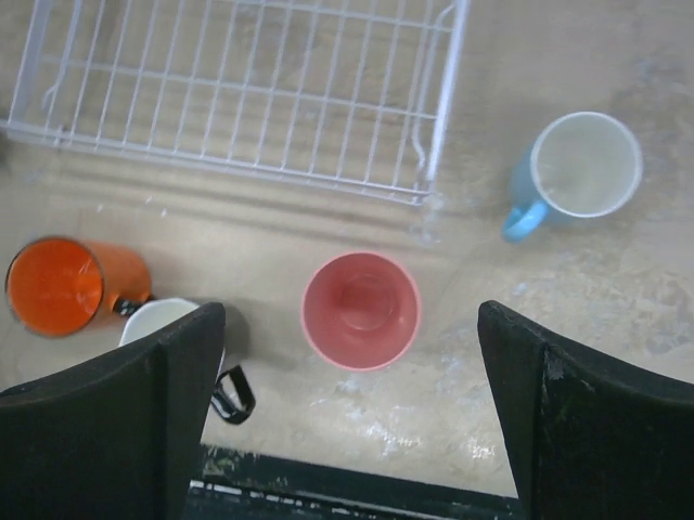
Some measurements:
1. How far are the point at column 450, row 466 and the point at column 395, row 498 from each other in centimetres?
Roughly 6.4 cm.
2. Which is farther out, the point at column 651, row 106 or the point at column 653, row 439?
The point at column 651, row 106 is more distant.
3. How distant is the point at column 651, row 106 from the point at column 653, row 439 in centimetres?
Straight line: 47.9 cm.
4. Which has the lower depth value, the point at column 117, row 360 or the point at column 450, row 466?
That would be the point at column 117, row 360.
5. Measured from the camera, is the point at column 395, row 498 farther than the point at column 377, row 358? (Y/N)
Y.
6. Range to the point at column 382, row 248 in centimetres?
I'd say 43.5 cm.
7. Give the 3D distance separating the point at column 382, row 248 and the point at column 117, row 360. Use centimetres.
Approximately 35.3 cm.
